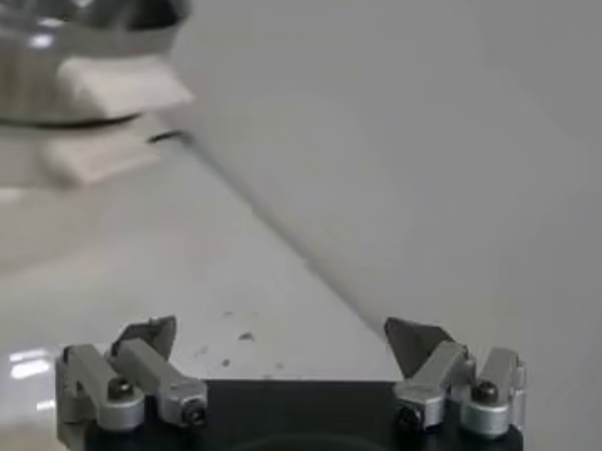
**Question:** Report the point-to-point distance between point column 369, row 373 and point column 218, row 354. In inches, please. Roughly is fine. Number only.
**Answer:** 6

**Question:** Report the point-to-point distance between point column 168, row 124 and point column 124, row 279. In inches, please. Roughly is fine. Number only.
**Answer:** 12

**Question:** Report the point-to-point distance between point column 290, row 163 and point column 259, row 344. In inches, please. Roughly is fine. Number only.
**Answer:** 9

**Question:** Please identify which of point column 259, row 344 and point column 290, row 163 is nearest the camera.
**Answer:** point column 259, row 344

